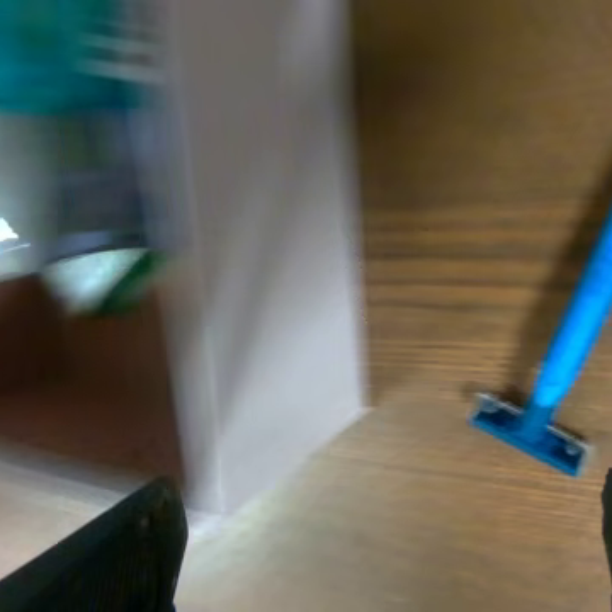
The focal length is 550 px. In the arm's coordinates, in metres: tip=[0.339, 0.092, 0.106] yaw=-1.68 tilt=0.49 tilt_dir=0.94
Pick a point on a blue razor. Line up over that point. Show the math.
Blue razor: at (526, 430)
Where the gripper would land: (518, 345)
Gap right in the image ≈ 0.006 m
Gap up in the image ≈ -0.027 m
Image right, in the arm's axes = (cos(yaw), sin(yaw)) = (cos(-1.68), sin(-1.68)) = (-0.109, -0.994)
Image up, in the arm's axes = (-sin(yaw), cos(yaw)) = (0.994, -0.109)
Move = gap right × image right + gap up × image up = 0.006 × (-0.109, -0.994) + (-0.027) × (0.994, -0.109) = (-0.027, -0.003) m
Goal = tip + move = (0.339, 0.092) + (-0.027, -0.003) = (0.312, 0.089) m
Distance to move = √((-0.027)² + (-0.003)²) = 0.027 m
Lined up before moving (within 0.02 m)? 0.027 ≥ 0.02, so no
